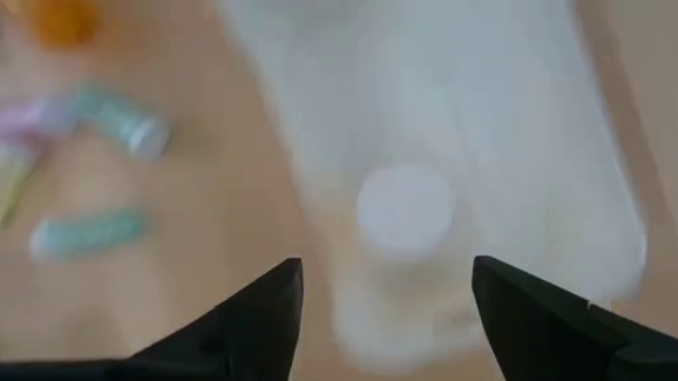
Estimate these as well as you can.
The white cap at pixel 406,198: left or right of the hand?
Right
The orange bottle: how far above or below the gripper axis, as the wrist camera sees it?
8.4 centimeters up
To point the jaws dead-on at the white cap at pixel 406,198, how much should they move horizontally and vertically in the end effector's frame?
2.2 centimeters right, 2.6 centimeters down
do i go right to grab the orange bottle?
No
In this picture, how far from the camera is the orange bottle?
About 25.0 centimeters
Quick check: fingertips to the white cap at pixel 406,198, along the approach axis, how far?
About 14.4 centimeters
